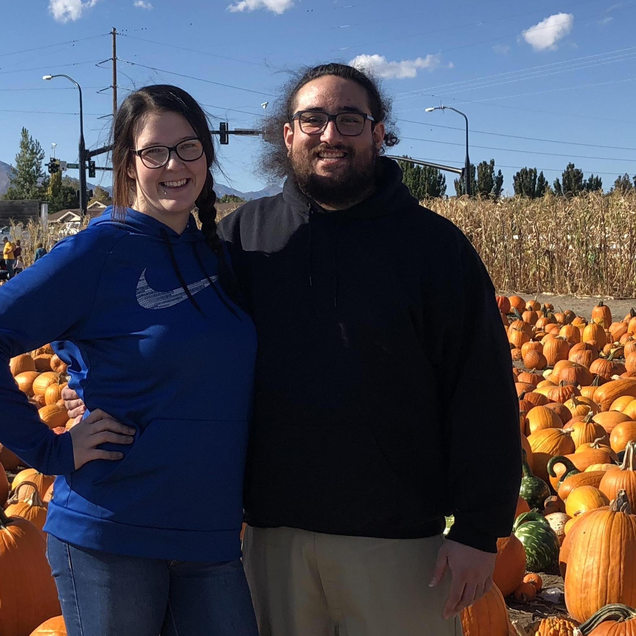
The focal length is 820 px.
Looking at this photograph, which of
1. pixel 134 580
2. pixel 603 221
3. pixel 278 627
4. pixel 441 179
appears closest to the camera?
pixel 134 580

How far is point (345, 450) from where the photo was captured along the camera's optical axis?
2121 mm

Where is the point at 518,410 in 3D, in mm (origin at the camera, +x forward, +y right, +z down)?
(2119, 504, 233)

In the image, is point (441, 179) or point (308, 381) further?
point (441, 179)

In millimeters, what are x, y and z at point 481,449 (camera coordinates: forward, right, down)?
(2125, 413, 332)

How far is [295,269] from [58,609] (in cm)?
211

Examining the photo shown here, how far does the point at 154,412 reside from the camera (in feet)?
6.28

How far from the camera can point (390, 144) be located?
8.78 ft

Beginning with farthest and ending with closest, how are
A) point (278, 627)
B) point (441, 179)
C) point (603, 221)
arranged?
point (441, 179), point (603, 221), point (278, 627)

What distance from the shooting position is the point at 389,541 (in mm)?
2161

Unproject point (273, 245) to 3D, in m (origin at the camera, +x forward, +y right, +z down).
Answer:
(2.28, -0.13, -0.20)

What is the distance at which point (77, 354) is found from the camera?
2.02 m

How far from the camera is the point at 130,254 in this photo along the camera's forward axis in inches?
78.3

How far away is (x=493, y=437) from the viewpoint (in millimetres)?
2128

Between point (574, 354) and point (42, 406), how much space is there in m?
5.47

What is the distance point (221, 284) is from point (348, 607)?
0.91 meters

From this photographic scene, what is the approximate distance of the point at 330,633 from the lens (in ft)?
7.40

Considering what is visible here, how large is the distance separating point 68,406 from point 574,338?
8644 mm

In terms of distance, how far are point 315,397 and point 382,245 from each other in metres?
0.44

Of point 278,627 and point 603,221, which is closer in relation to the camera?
point 278,627

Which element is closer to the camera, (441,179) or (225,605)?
(225,605)

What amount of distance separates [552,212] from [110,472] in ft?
62.6

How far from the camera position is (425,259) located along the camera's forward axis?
7.06 feet
